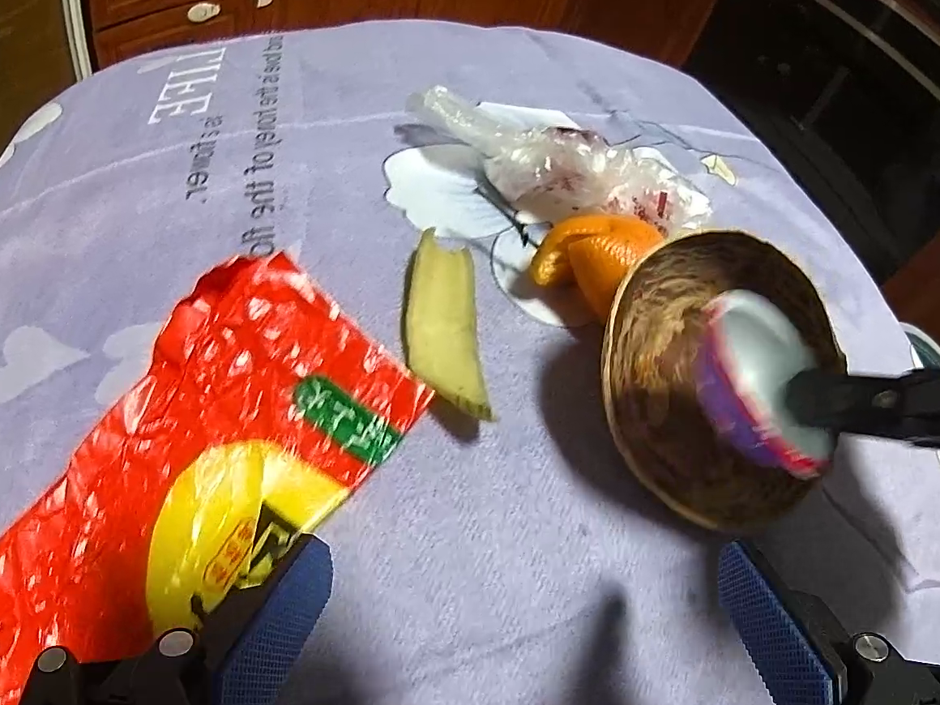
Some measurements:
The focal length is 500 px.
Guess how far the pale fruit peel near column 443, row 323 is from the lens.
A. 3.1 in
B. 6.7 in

B

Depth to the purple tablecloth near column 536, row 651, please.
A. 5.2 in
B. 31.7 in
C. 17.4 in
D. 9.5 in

A

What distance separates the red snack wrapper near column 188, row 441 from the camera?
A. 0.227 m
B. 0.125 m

B

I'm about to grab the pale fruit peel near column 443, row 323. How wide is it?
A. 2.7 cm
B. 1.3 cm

A

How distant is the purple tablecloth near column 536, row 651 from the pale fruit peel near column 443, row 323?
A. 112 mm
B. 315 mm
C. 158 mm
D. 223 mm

A

